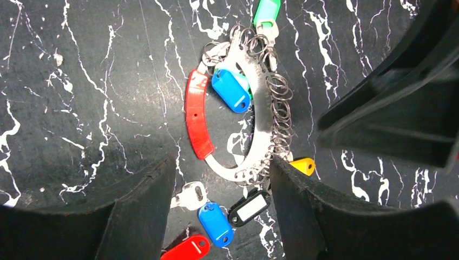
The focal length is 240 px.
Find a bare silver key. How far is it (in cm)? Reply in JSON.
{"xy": [187, 195], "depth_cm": 21.5}
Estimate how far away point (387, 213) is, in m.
0.042
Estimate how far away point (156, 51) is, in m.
0.205
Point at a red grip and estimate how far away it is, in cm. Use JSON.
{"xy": [197, 117], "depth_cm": 21.4}
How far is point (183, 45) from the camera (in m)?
0.213
